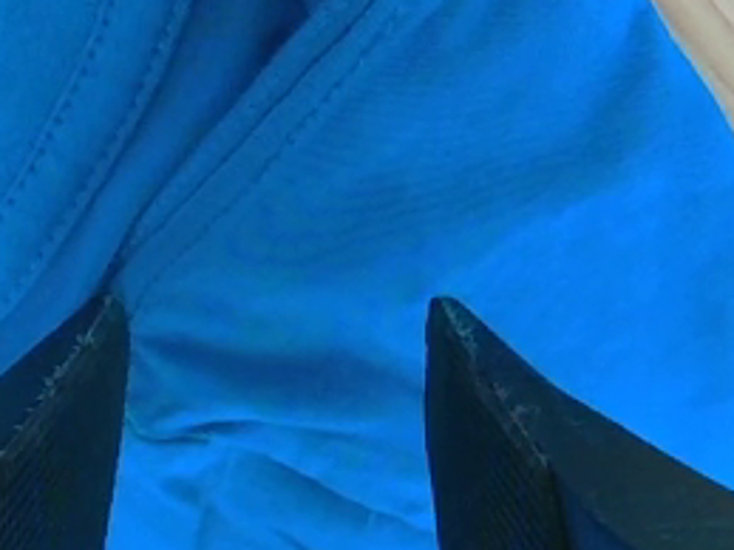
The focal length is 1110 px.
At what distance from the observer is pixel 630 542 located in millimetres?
74

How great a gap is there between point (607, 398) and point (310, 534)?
52 mm

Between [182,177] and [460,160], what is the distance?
0.04 meters

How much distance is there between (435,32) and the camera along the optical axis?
13.7 centimetres

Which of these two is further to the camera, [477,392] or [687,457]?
[687,457]

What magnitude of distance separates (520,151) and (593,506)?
0.07m

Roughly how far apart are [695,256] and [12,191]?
100 mm

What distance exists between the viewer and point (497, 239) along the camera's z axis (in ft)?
0.51

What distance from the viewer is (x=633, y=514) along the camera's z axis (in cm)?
8.2

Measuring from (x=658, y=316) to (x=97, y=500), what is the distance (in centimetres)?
9.1

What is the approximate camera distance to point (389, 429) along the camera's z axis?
16.8 centimetres

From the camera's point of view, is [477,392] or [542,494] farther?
[477,392]

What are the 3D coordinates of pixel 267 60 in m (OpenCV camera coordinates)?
(-0.013, -0.027, 0.137)

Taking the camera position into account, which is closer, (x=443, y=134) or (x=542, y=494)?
(x=542, y=494)

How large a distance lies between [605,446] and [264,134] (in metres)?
0.06

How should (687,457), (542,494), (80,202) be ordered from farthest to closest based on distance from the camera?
(687,457)
(80,202)
(542,494)

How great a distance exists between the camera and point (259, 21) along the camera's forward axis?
13.5cm

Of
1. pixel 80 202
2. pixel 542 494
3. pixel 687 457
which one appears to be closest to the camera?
pixel 542 494

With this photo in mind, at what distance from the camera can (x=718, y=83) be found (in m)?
0.16

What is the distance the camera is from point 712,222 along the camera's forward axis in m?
0.17

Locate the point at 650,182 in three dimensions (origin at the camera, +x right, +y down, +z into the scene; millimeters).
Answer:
(40, -13, 159)

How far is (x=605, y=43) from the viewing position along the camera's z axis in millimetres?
146

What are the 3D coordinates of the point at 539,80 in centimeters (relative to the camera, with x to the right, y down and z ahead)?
(2.2, -2.5, 14.5)
